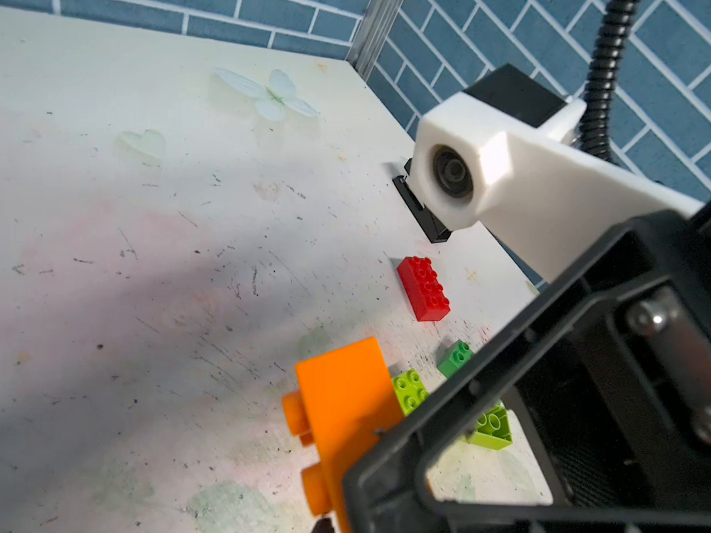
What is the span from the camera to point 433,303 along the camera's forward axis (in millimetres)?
353

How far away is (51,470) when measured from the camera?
18.9 centimetres

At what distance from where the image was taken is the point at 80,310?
0.787ft

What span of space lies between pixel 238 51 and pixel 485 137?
47.7cm

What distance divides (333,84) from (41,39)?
1.045 ft

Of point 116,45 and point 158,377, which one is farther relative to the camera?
point 116,45

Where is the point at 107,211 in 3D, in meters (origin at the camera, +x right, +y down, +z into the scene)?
(-0.173, -0.035, 0.288)

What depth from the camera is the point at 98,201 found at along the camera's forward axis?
290mm

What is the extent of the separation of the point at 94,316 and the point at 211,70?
30.6 cm

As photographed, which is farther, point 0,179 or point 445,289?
point 445,289

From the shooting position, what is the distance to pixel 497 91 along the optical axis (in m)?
0.113

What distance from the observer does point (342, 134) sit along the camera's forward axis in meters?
0.501

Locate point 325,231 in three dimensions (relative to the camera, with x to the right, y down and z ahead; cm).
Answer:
(-2.8, -3.0, 37.9)

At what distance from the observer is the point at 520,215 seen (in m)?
0.109

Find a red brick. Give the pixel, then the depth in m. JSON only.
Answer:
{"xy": [423, 288], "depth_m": 0.362}

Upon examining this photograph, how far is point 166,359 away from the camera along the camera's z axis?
24.3 centimetres

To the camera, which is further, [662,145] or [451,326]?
[662,145]

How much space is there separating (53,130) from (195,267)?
0.142 m
